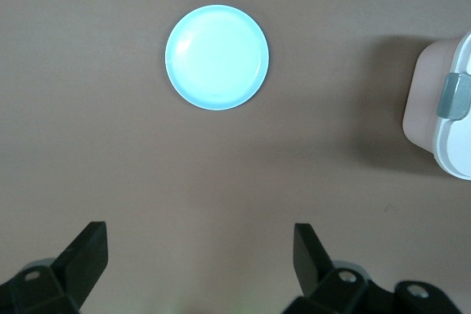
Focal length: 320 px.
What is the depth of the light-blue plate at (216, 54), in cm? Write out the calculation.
Physical span: about 18.6 cm
Edge pixels: (217, 5), (217, 109)
Span in pixels = 109 - 5 = 104 px
Depth = focal length * physical span / span in pixels = 320 * 18.6 / 104 = 57.2 cm
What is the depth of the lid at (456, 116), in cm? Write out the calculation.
Physical span: about 18.7 cm
Edge pixels: (456, 48), (456, 176)
Span in pixels = 176 - 48 = 128 px
Depth = focal length * physical span / span in pixels = 320 * 18.7 / 128 = 46.8 cm
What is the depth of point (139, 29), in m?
0.578
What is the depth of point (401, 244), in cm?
65.1
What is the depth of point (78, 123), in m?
0.608
